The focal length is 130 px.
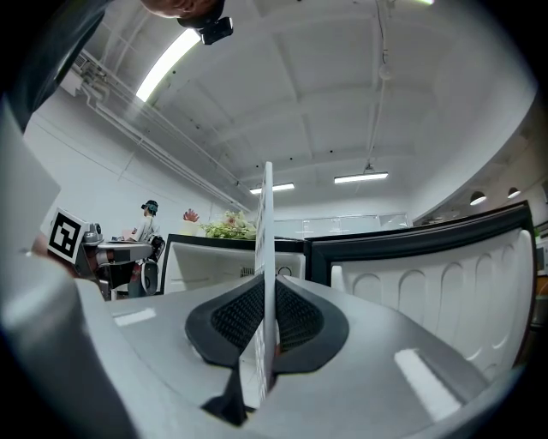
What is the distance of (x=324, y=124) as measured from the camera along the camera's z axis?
244.2 cm

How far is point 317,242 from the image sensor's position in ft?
0.61

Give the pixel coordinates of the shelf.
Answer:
(266,258)

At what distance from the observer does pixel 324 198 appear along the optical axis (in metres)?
4.30

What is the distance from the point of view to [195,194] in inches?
133.41

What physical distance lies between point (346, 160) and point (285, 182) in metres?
2.07

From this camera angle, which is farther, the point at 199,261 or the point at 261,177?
the point at 261,177

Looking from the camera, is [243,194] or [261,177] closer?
[261,177]

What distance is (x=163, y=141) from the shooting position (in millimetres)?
2189

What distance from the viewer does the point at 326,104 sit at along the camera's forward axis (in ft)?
6.51

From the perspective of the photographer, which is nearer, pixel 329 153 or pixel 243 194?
pixel 329 153

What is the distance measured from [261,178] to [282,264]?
418.7 cm

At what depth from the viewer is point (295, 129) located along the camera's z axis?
265.2 cm

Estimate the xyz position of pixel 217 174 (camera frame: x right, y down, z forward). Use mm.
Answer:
(-1736, -1282, 3671)

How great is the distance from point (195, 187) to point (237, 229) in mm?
3827

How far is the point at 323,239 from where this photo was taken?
18.3cm

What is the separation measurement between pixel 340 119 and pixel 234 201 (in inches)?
144.88

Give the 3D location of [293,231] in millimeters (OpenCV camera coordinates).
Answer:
(650, 491, 4305)
